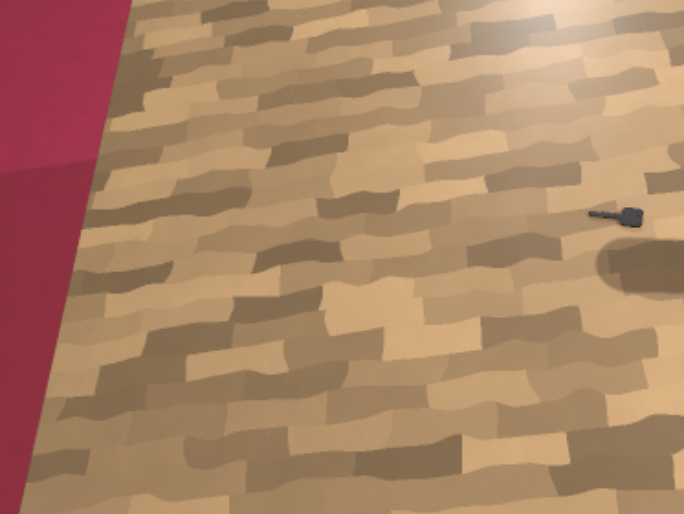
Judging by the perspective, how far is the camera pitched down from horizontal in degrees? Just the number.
54
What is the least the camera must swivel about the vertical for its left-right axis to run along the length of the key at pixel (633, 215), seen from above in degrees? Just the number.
17
